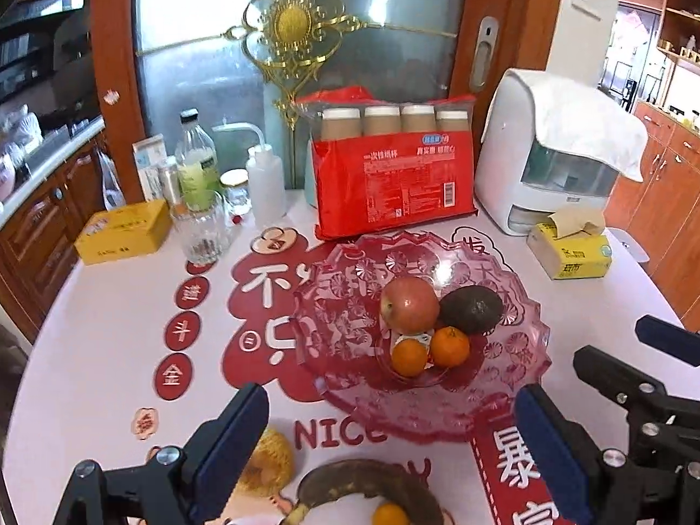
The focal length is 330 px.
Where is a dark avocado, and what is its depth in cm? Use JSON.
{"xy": [471, 310], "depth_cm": 35.9}
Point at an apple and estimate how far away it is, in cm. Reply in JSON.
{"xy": [409, 304], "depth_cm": 36.5}
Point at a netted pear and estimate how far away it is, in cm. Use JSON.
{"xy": [273, 459], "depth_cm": 23.8}
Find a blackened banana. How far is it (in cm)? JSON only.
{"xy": [368, 483], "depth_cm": 25.4}
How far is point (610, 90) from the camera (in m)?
1.986
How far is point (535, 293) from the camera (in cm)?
47.8
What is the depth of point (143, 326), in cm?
36.0
